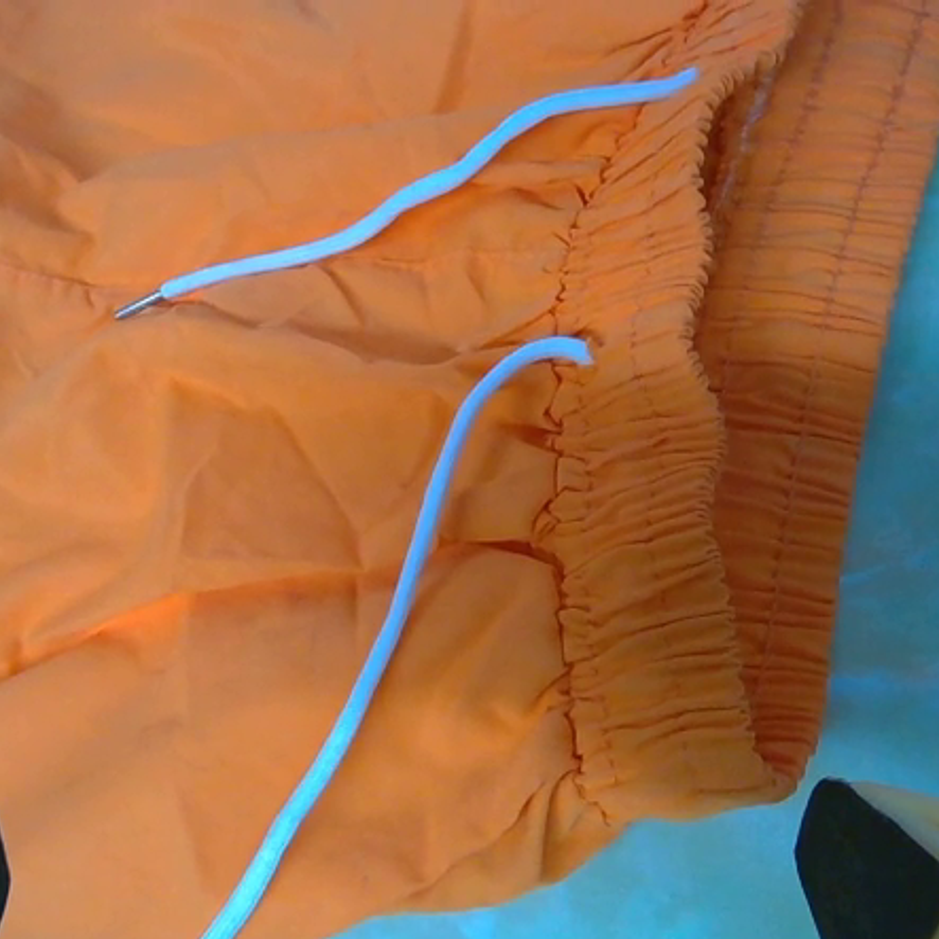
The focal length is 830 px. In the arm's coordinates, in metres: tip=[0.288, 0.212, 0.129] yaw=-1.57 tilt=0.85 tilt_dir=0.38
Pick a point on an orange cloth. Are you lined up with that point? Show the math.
Orange cloth: pixel (49, 560)
Going straight down, the gripper lands at: (574, 815)
Error right in the image: about -0.162 m
Error up in the image: about 0.078 m
Image right, in the arm's axes = (cos(yaw), sin(yaw)) = (cos(-1.57), sin(-1.57)) = (0.001, -1.000)
Image up, in the arm's axes = (-sin(yaw), cos(yaw)) = (1.000, 0.001)
Move = error right * image right + error up * image up = -0.162 * (0.001, -1.000) + 0.078 * (1.000, 0.001) = (0.078, 0.162) m
Target = tip + move = (0.288, 0.212) + (0.078, 0.162) = (0.366, 0.374) m
Length of the move = sqrt(0.078^2 + 0.162^2) = 0.180 m
Lined up (within 0.02 m)? 0.180 >= 0.02, so no
